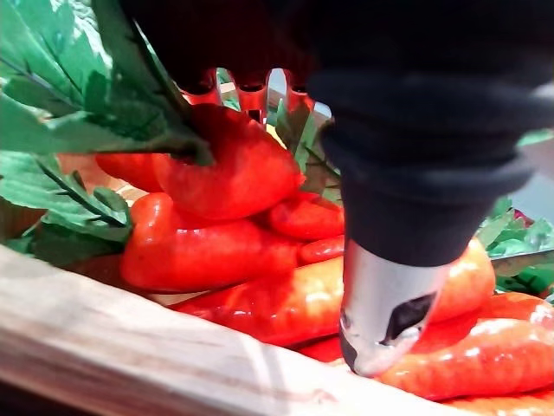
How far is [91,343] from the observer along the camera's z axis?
0.089 m

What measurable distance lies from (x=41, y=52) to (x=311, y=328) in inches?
5.48

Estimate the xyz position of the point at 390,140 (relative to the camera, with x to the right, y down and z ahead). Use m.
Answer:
(0.021, -0.015, 0.051)

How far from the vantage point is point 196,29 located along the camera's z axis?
0.231 feet

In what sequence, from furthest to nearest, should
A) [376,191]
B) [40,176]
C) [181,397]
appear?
[40,176] > [181,397] > [376,191]

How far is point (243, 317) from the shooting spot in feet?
0.359

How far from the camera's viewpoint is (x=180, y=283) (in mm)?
118

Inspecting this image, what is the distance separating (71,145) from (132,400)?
0.085m

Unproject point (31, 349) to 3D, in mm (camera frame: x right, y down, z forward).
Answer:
(-82, 44, 85)

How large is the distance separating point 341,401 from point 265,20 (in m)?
0.115

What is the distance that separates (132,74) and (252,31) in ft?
0.138

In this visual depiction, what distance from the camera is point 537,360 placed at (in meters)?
0.109

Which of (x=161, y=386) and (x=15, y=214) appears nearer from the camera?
(x=161, y=386)

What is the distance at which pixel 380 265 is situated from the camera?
68 mm

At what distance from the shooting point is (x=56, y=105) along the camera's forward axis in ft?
0.293

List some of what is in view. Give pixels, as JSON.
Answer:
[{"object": "red-orange carrot", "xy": [226, 172]}]

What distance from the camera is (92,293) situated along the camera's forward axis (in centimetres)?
10.1

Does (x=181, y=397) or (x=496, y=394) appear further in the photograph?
(x=496, y=394)
